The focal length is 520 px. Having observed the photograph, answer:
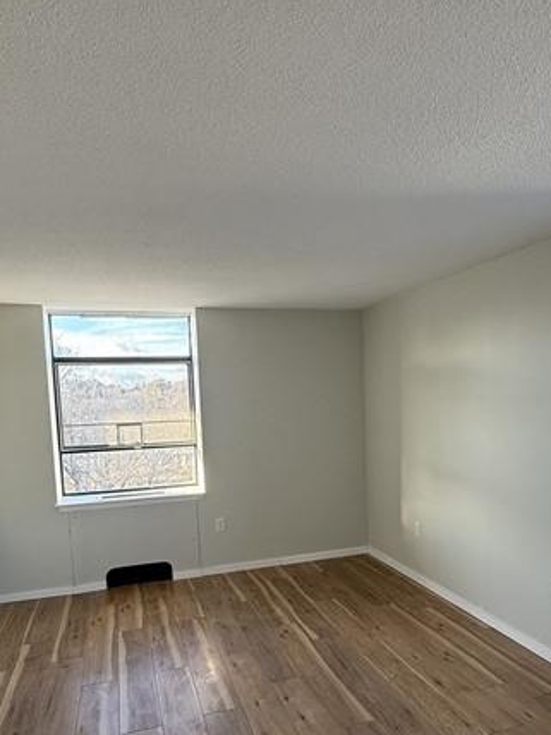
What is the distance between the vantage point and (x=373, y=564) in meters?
4.40

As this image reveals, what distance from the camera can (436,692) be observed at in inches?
92.5

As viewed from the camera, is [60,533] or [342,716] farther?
[60,533]

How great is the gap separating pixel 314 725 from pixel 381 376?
9.61ft

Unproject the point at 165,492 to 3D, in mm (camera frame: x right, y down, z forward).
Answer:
(-933, 1095, 4377)

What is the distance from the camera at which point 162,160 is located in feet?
6.17

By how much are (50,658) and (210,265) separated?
2.52 metres

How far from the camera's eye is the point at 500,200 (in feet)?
7.60

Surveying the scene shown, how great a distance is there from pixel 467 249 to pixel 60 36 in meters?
2.38

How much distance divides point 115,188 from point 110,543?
301 cm

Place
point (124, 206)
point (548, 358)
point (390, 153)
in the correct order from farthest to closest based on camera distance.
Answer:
point (548, 358) > point (124, 206) > point (390, 153)

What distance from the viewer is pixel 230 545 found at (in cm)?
440

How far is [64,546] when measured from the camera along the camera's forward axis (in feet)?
13.2

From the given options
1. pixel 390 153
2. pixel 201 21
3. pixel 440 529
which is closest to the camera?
pixel 201 21

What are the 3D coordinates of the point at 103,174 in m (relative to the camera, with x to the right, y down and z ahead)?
(-0.59, -0.64, 1.97)

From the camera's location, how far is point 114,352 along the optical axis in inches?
173

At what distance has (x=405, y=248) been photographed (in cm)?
300

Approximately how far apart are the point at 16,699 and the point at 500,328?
3.37m

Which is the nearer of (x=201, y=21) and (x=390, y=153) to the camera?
(x=201, y=21)

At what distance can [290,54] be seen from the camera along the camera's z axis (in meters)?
1.36

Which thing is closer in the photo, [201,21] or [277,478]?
[201,21]

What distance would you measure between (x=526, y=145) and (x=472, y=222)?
77cm

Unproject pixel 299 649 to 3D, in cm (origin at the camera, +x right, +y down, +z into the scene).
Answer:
(14, 168, 287)
